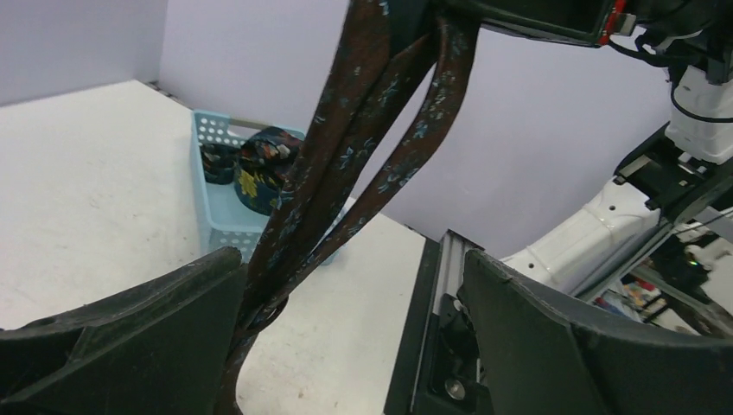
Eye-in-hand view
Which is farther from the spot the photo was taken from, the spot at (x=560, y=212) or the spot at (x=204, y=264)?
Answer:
the spot at (x=560, y=212)
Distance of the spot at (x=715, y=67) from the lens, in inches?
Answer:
10.9 inches
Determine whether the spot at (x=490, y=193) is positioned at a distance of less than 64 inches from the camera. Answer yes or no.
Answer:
yes
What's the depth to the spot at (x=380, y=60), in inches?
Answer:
6.1 inches
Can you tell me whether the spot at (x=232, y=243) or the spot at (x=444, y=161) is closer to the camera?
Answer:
the spot at (x=232, y=243)
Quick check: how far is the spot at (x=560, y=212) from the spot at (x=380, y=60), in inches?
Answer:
27.3 inches
